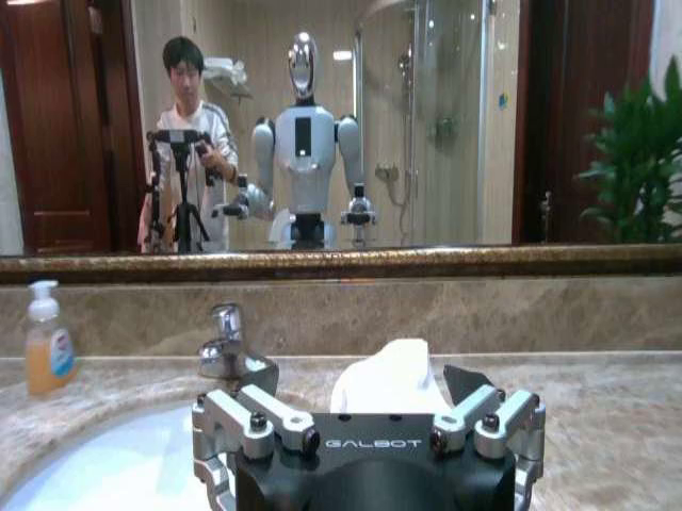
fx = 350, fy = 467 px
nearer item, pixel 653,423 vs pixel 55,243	pixel 653,423
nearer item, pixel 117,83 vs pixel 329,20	pixel 117,83
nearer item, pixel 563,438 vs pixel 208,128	pixel 563,438
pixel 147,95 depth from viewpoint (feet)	6.7
